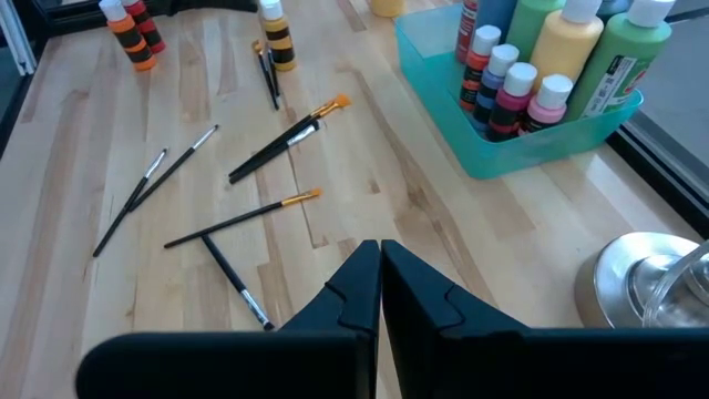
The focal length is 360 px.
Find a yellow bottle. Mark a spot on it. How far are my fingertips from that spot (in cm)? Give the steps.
Where the fingertips would meet: at (386, 259), depth ≈ 10.9 cm
Yellow bottle: at (572, 28), depth ≈ 31.6 cm
Ahead = object depth − fingertip depth = 31.6 − 10.9 = 20.7 cm
Right of the fingertips ≈ 18.6 cm
Down from the fingertips ≈ -17.0 cm
Straight-line distance = √(ahead² + right² + down²) = √(20.7² + 18.6² + (-17.0)²) = 32.6 cm
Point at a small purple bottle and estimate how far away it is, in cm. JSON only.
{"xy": [505, 53], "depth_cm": 36.2}
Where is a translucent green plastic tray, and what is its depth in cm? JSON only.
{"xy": [427, 28], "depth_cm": 49.1}
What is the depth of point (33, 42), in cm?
61.2
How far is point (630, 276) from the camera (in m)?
0.285
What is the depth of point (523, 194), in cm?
38.1
